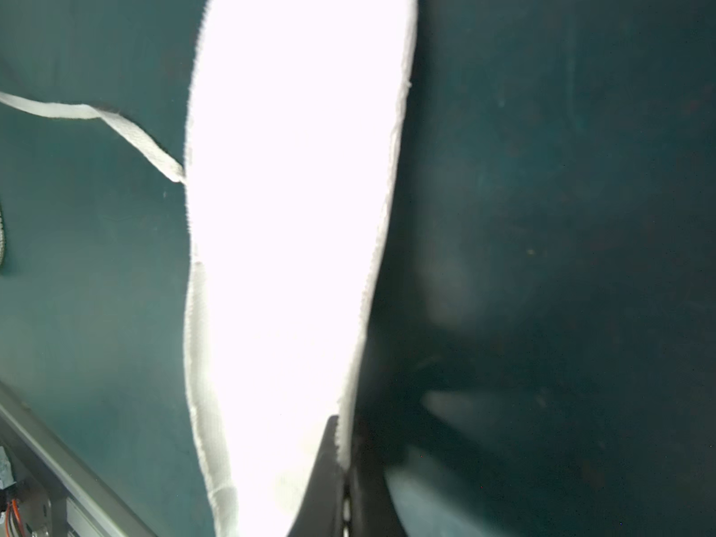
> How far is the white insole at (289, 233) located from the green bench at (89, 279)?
Approx. 16.6 centimeters.
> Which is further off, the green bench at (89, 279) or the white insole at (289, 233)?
The green bench.
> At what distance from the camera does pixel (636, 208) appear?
Approx. 7.5 centimeters.
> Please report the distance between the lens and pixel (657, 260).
Approx. 7.5 centimeters.
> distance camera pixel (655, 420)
Approx. 7.8 centimeters.
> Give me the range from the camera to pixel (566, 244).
Approx. 8.1 centimeters.
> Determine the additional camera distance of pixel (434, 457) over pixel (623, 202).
Approx. 2.4 centimeters.
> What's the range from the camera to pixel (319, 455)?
Approx. 8.2 centimeters.
